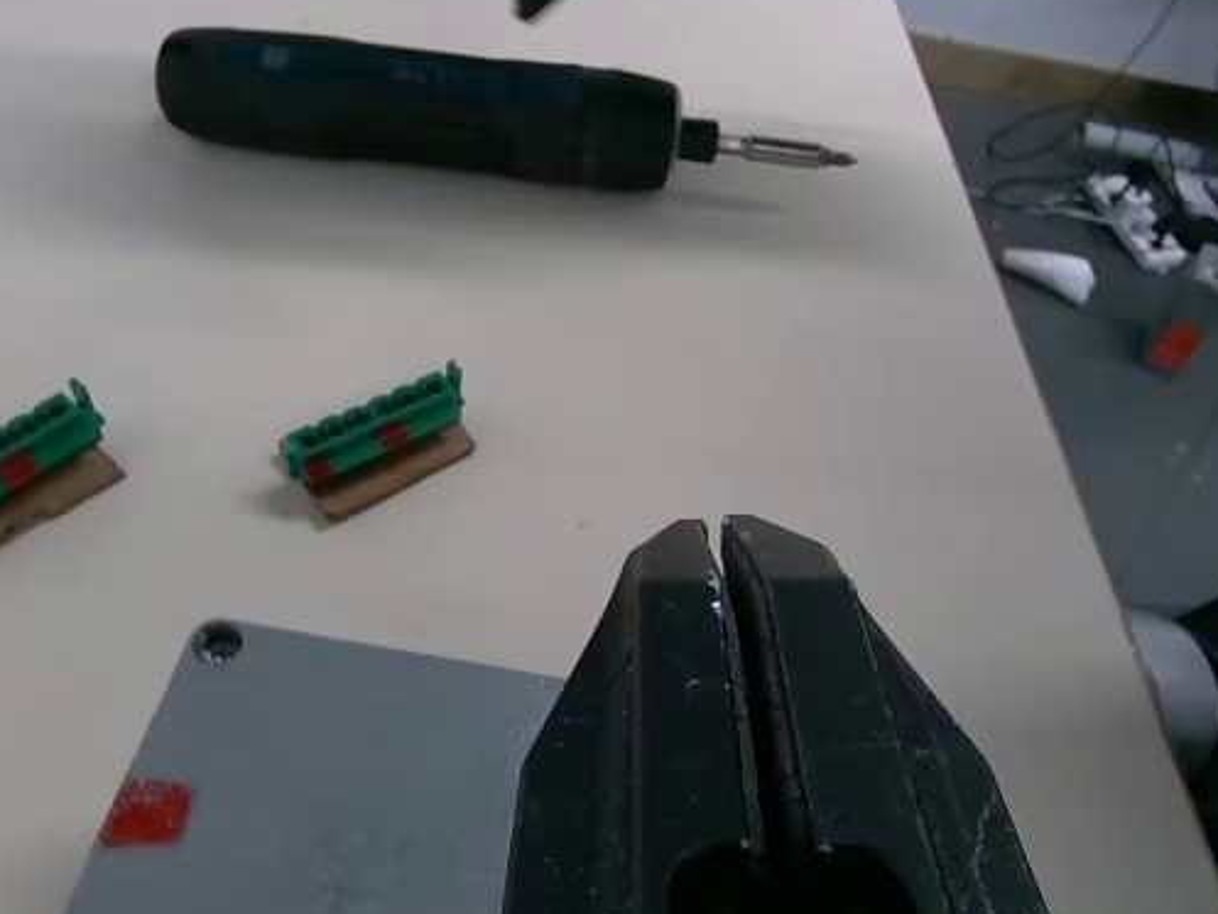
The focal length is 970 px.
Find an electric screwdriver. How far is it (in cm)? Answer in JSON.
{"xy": [248, 89], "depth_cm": 29.1}
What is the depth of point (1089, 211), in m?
1.498
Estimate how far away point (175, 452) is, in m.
0.228
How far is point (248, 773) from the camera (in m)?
0.130
